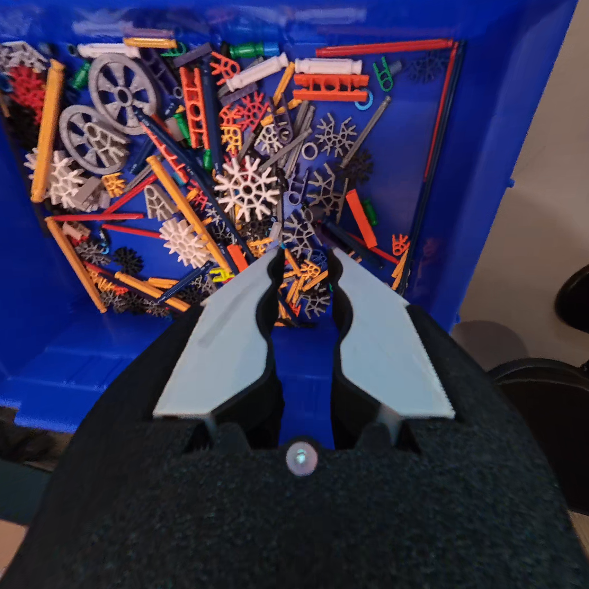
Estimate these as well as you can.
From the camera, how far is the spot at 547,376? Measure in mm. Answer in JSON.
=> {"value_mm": 142}
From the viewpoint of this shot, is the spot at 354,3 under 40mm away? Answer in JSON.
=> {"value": false}
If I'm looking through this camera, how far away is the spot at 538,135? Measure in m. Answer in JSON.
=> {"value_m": 0.14}
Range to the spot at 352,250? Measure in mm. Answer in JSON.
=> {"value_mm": 187}
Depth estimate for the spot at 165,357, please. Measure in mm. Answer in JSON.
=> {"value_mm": 79}
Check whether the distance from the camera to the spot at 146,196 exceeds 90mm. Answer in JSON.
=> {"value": true}
